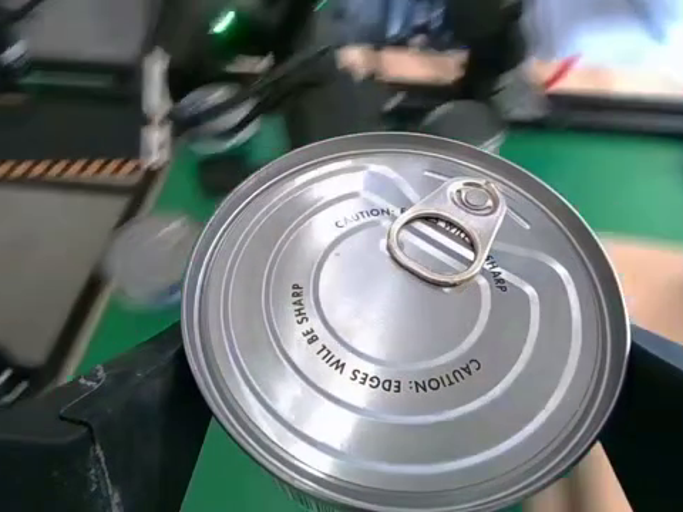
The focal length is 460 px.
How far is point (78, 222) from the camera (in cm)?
45.9
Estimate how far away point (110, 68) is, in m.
0.597
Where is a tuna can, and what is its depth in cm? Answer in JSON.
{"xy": [406, 319], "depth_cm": 8.4}
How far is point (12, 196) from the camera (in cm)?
47.9
